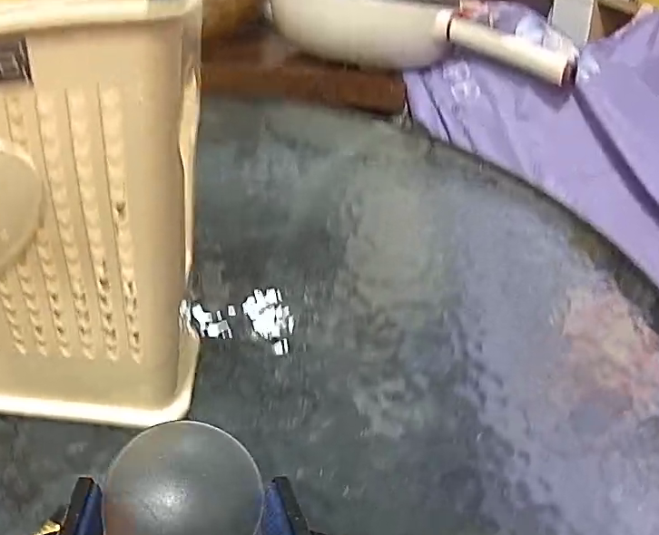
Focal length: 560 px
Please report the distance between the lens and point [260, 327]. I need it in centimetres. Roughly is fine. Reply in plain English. In this image, the depth of point [260, 327] is roughly 27 centimetres.
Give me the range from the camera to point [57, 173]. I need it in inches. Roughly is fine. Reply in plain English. Point [57, 173] has a depth from the camera of 6 inches.
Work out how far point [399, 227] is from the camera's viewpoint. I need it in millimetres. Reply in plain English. Seen from the camera, point [399, 227] lies at a depth of 382 millimetres.
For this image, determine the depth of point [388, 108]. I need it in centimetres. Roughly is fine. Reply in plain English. Point [388, 108] appears at a camera distance of 75 centimetres.
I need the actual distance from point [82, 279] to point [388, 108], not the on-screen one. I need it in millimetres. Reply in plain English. The estimated distance from point [388, 108] to point [82, 279] is 642 millimetres.
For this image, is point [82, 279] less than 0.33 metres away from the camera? yes
